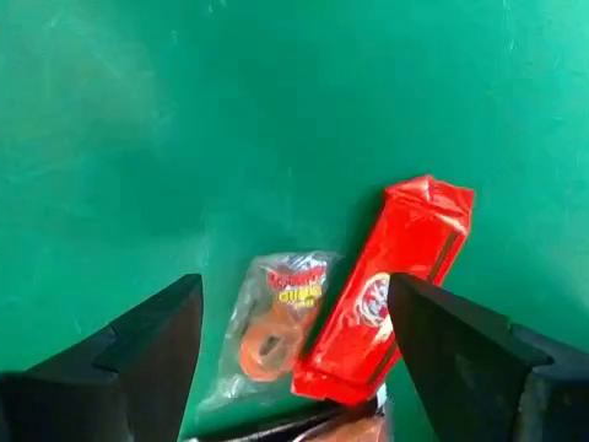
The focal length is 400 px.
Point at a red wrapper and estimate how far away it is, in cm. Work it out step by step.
Pixel: (422, 226)
Edges: (331, 399), (442, 182)
Size in pixels = sqrt((442 - 331)^2 + (399 - 182)^2) = 244 px
True size ≈ 9.0 cm
Depth = focal length * true size / size in pixels = 400 * 9.0 / 244 = 14.8 cm
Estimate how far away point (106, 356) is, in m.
0.061
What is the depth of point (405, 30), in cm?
12.7
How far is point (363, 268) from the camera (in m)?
0.142
